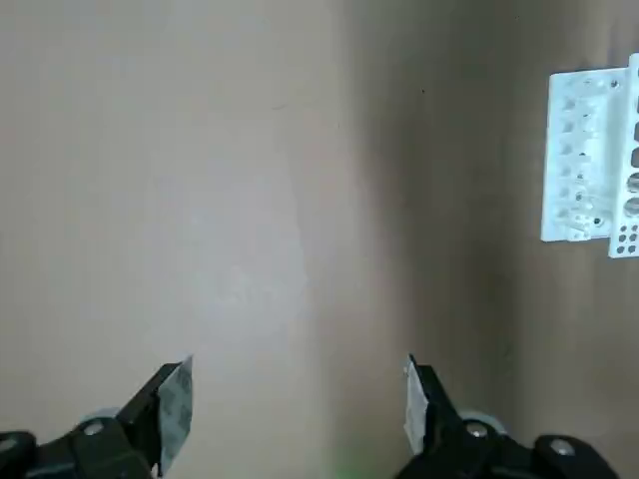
Estimate the distance between the camera and the rack at (589, 161).
Answer:
50.3 cm
What distance separates the spot at pixel (522, 259) from the camera?
Answer:
55.1 cm
Tell me how far into the scene the spot at pixel (74, 451) sits, measured from the camera.
Answer:
8.9 cm
Please tell me the depth of the spot at pixel (53, 326) as seen from the camera.
Answer:
57.2 cm
Is the spot at pixel (30, 229) less than 20 cm away from where the picture was taken?
Answer:
no
Please tell me the depth of the spot at pixel (554, 111) as seen from the camera.
Answer:
49.9 cm
How far is the spot at pixel (605, 245) from me, looking through this camera?
Answer:
54.6 cm
